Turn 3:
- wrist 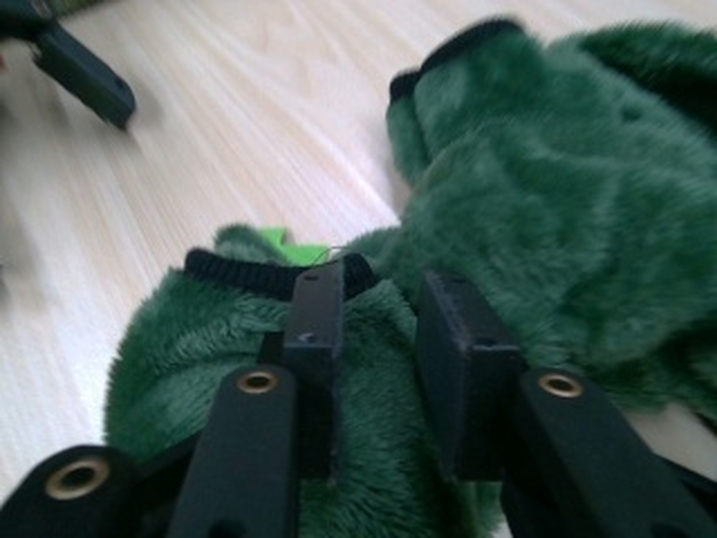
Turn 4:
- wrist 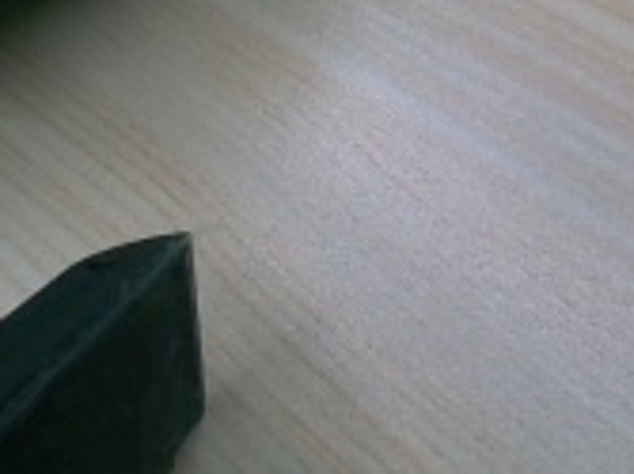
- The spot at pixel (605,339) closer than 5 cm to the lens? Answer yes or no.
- no
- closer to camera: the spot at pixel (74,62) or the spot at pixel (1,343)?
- the spot at pixel (1,343)
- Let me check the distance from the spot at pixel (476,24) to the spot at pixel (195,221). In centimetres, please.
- 5.2 cm
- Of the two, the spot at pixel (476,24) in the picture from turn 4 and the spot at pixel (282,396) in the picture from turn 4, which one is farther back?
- the spot at pixel (476,24) in the picture from turn 4
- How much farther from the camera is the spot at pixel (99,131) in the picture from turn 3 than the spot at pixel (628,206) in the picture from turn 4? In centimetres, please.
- 10.5 cm
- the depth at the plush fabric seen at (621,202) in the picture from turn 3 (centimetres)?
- 12.4 cm
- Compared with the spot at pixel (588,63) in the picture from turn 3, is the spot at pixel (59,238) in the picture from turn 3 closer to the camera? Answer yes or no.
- no
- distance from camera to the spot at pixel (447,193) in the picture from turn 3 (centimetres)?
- 12.2 cm
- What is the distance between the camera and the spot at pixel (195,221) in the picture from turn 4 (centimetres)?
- 11.8 cm
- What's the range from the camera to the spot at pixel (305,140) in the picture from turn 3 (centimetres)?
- 20.1 cm
